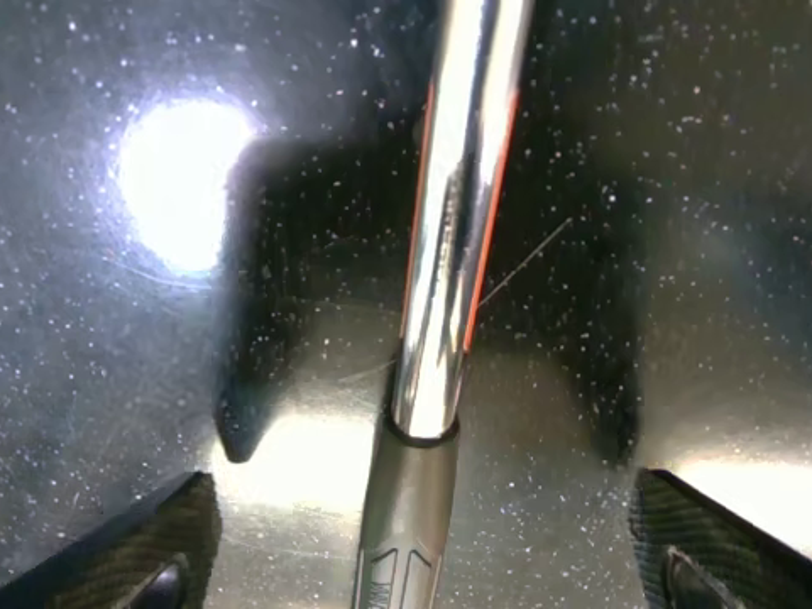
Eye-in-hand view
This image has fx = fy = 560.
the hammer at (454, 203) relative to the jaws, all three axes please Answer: 0.4 cm to the right, then 5.2 cm up, then 0.3 cm back
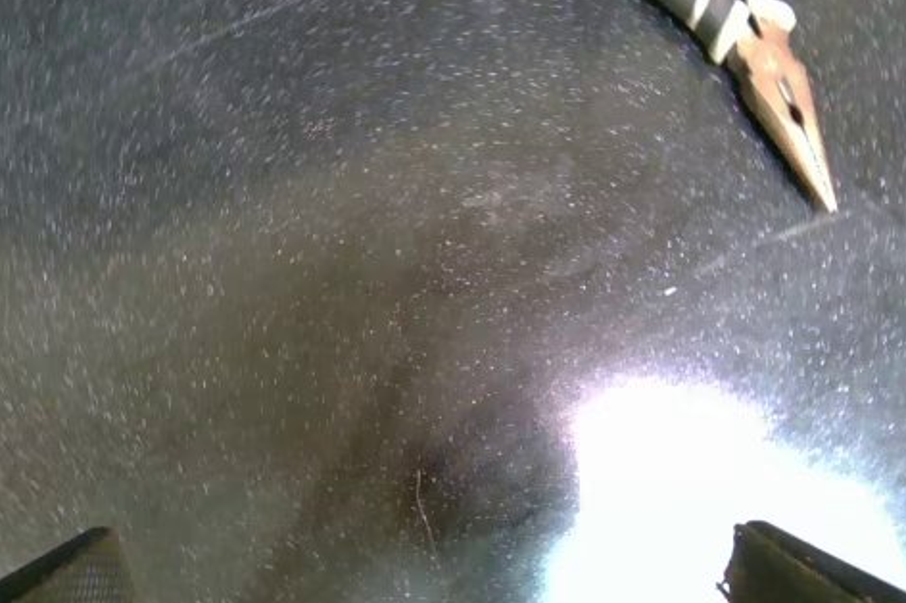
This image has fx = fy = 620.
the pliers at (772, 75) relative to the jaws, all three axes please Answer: 12.0 cm to the right, then 5.9 cm up, then 18.2 cm forward
